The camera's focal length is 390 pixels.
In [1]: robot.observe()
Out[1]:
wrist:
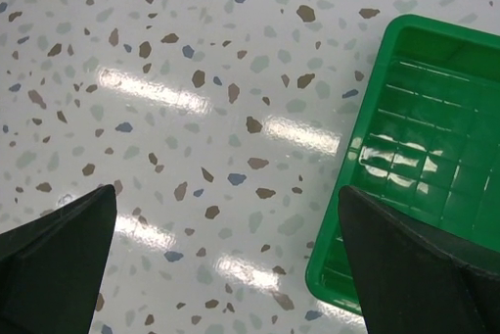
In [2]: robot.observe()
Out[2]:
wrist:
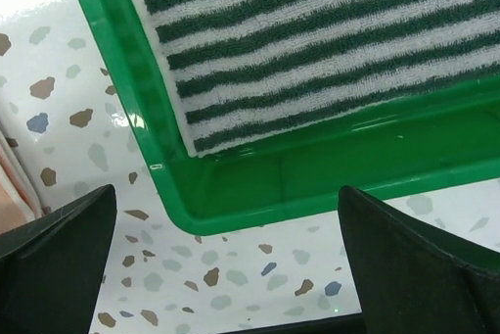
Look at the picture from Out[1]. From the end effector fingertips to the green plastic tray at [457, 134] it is 12 inches.
